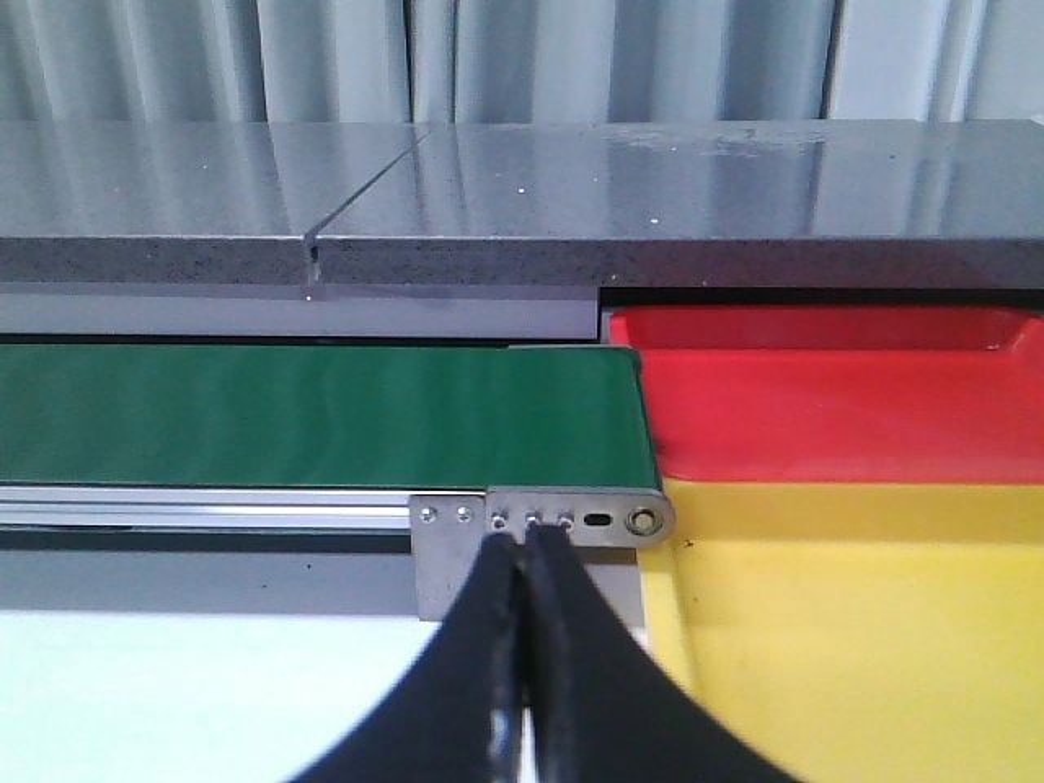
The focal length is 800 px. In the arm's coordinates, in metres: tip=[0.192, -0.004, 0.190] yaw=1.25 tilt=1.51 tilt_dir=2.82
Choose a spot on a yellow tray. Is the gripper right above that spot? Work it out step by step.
Yellow tray: at (865, 620)
Where the gripper would land: below the image
Offset right in the image ≈ 0.140 m
Offset up in the image ≈ 0.193 m
Image right, in the arm's axes = (cos(yaw), sin(yaw)) = (cos(1.25), sin(1.25)) = (0.315, 0.949)
Image up, in the arm's axes = (-sin(yaw), cos(yaw)) = (-0.949, 0.315)
Move = offset right × image right + offset up × image up = 0.140 × (0.315, 0.949) + 0.193 × (-0.949, 0.315) = (-0.139, 0.194) m
Target = tip + move = (0.192, -0.004) + (-0.139, 0.194) = (0.053, 0.190) m
Distance to move = √((-0.139)² + 0.194²) = 0.239 m
Lined up (within 0.02 m)? 0.239 ≥ 0.02, so no
